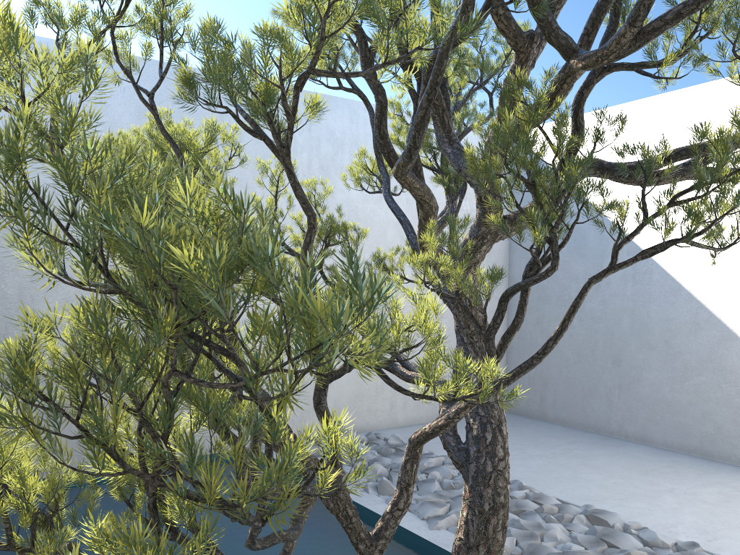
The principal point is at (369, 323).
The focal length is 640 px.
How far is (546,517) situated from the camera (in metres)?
3.43

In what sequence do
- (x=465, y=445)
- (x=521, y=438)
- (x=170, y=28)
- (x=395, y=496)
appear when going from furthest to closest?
(x=521, y=438), (x=465, y=445), (x=395, y=496), (x=170, y=28)

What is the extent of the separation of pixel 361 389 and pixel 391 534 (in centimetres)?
353

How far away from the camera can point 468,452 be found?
2145 millimetres

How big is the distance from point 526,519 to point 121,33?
2968mm

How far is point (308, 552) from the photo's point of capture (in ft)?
10.2

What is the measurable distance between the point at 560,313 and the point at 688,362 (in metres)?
1.25

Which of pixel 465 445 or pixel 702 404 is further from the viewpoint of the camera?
pixel 702 404

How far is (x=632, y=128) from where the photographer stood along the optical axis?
5157mm

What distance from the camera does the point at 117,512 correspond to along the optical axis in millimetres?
3622

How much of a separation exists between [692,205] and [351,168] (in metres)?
1.52

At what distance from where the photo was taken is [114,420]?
588mm

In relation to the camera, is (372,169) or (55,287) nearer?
(372,169)

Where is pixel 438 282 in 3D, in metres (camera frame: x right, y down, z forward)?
(0.18, -0.11, 1.64)

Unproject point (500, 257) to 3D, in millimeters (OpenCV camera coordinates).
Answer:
(1274, -647, 6241)

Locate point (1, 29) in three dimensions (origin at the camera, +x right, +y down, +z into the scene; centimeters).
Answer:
(-36, -28, 62)

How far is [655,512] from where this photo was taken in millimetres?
3585

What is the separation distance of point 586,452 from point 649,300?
1.32 m

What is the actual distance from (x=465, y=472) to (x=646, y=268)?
3624mm

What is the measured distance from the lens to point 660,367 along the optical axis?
16.5 feet

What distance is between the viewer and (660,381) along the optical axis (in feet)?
16.4

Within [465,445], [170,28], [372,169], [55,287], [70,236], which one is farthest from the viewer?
[55,287]

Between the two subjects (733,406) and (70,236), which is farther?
(733,406)
